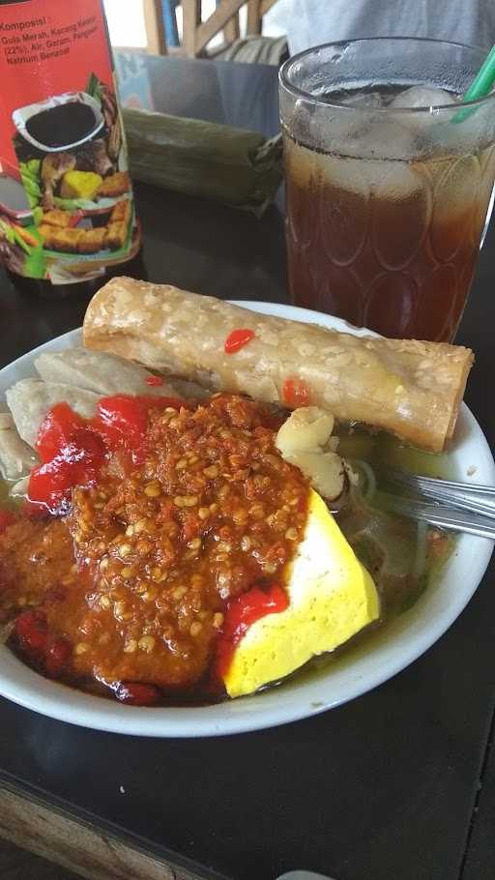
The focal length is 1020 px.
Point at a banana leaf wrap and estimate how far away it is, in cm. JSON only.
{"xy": [204, 159], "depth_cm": 53.5}
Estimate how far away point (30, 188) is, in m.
0.426
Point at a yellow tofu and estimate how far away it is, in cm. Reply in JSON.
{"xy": [309, 607], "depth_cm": 30.9}
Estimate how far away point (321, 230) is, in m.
0.401
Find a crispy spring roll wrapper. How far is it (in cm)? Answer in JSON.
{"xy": [286, 359], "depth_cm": 36.8}
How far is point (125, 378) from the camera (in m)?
0.372
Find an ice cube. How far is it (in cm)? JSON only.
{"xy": [422, 98], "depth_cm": 38.7}
